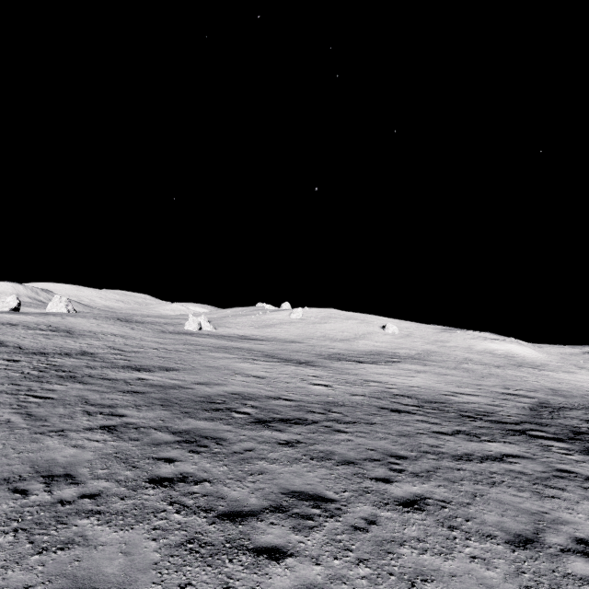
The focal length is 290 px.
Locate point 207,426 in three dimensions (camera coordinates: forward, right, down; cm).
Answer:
(1055, -312, 473)

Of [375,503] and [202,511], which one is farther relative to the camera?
[375,503]

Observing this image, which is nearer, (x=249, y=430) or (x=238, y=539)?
(x=238, y=539)

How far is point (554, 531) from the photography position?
6.47 metres

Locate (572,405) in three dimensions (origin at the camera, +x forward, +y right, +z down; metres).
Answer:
(23.22, 21.95, 8.74)

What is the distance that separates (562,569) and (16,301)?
107943 millimetres

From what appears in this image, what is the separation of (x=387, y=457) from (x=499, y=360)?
53.4 meters

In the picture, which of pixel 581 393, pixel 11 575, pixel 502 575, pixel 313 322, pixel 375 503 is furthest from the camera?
pixel 313 322

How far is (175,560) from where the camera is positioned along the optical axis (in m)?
4.65

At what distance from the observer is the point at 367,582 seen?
463 cm

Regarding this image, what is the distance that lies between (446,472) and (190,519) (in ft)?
24.2

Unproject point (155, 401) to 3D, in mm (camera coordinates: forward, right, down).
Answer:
(12828, -6073, 4670)

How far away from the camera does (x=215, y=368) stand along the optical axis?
2272cm

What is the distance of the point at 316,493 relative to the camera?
6.97 meters

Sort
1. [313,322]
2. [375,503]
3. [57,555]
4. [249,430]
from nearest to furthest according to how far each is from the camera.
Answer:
[57,555] → [375,503] → [249,430] → [313,322]

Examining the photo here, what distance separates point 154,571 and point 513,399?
87.3ft

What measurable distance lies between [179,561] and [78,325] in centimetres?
4715

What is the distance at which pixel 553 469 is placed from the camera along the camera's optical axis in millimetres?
9914

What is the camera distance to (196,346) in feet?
115

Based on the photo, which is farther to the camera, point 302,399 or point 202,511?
point 302,399

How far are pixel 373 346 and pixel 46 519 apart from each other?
53573mm

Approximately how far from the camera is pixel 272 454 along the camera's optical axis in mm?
8859

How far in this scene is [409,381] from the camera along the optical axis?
85.3 feet
